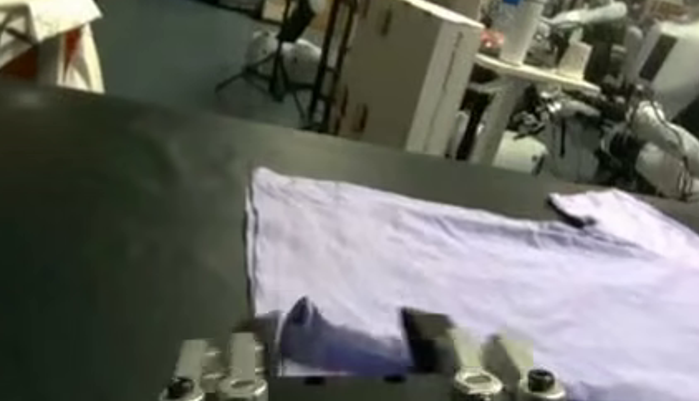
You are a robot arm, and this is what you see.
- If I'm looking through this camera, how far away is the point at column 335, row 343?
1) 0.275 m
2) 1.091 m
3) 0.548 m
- 1
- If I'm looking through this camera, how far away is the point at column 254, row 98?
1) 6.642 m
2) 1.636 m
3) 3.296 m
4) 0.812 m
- 3
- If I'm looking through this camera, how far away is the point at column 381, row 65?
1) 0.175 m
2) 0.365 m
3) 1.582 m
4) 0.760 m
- 3
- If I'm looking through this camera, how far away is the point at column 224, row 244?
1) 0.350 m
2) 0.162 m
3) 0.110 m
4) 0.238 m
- 1
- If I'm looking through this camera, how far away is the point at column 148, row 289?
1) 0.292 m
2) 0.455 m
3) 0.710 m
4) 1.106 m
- 1
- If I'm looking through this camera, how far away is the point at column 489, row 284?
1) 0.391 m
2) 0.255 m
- 1
